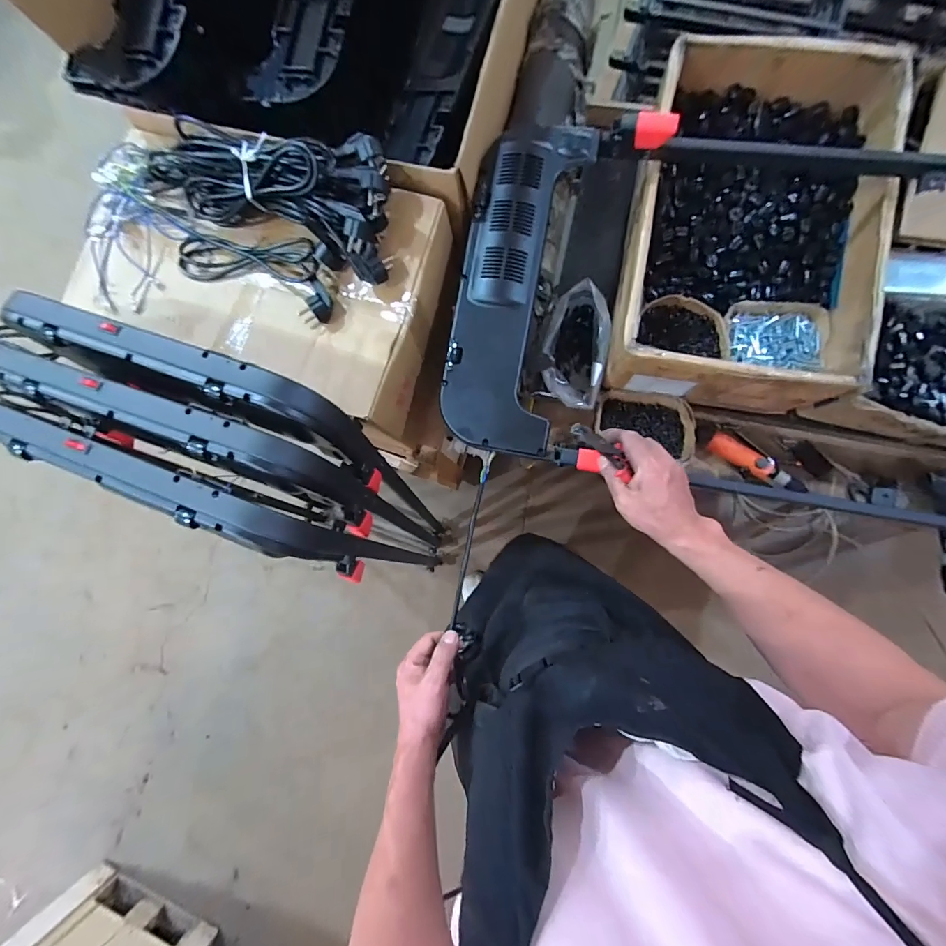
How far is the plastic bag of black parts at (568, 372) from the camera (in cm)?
75.5
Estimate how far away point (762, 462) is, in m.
0.74
